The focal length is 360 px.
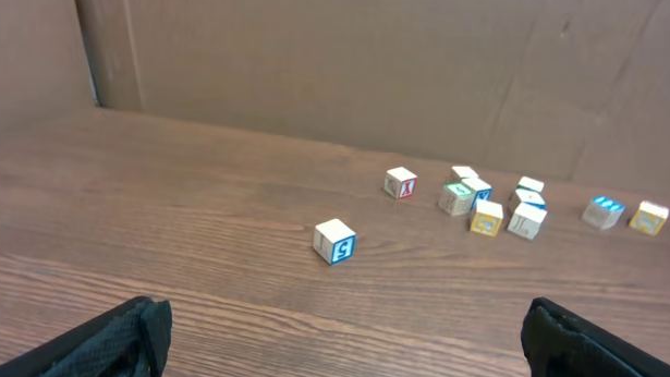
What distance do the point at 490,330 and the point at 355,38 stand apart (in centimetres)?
45.5

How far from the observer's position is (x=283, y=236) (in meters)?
0.39

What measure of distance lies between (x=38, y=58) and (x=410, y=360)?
0.73 meters

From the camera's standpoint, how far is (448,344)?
285 millimetres

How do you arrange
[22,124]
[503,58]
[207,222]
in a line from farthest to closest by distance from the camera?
1. [22,124]
2. [503,58]
3. [207,222]

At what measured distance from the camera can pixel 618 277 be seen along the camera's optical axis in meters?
0.38

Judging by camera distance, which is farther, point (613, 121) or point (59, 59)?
point (59, 59)

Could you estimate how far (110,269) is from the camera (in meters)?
0.32

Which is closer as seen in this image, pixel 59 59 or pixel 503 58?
pixel 503 58

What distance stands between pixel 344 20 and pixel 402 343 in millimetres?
473

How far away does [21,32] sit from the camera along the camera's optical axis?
55.5 centimetres

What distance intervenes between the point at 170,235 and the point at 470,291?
30.9 cm

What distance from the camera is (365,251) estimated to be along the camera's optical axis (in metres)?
0.38

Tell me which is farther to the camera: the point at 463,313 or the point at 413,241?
the point at 413,241

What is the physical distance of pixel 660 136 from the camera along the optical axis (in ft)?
1.80

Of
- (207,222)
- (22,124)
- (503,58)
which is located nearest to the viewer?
(207,222)

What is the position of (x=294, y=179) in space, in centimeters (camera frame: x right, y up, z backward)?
(-5.7, 1.3, -50.0)

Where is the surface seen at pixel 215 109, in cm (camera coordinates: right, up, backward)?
(-22.9, 15.1, -67.5)

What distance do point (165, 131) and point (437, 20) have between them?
473 millimetres

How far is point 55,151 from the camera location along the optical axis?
0.50 metres

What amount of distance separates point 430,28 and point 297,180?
0.996ft

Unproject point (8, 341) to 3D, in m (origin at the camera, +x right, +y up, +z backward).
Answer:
(-0.235, -0.110, -0.250)

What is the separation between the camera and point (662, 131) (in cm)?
54.4
